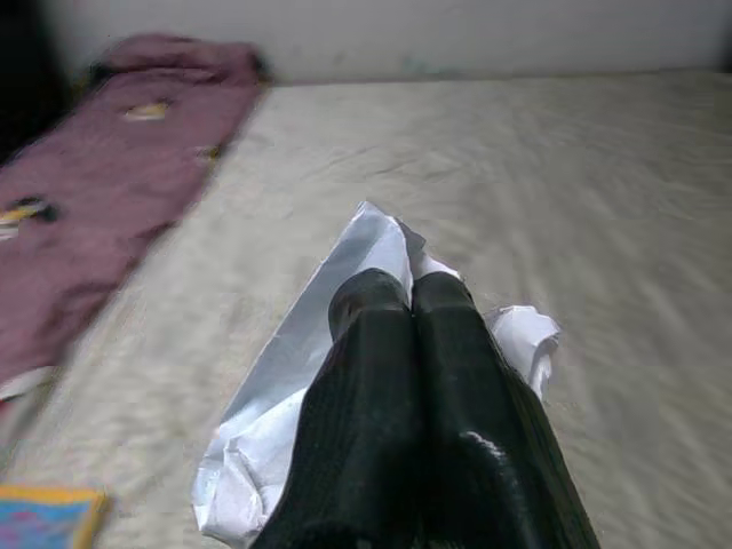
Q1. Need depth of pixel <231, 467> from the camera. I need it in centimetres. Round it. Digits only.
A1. 9

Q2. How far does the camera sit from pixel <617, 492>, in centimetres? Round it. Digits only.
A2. 41

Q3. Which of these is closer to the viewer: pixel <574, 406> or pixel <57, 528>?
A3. pixel <57, 528>

